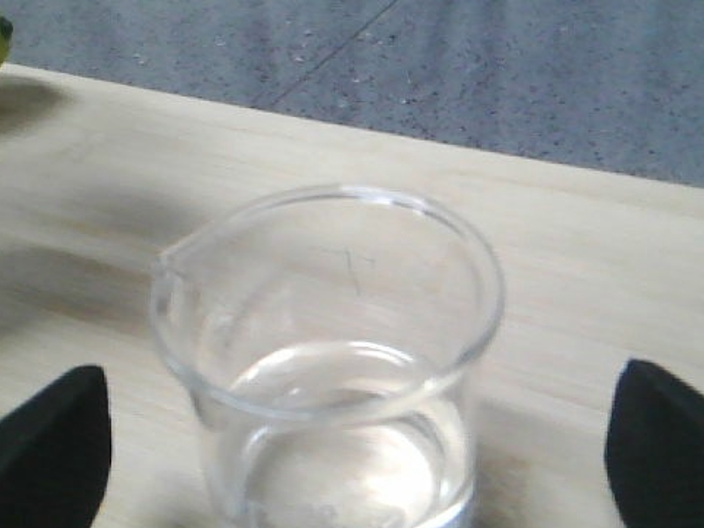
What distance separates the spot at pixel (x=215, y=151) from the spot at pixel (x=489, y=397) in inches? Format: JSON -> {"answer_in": 5.3}
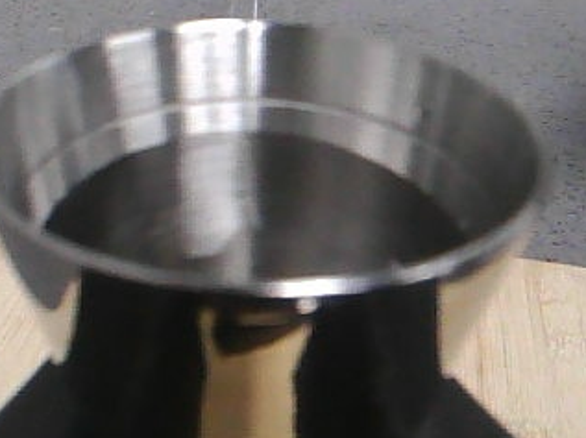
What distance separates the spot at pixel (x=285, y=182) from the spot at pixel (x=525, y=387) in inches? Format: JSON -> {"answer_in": 8.2}
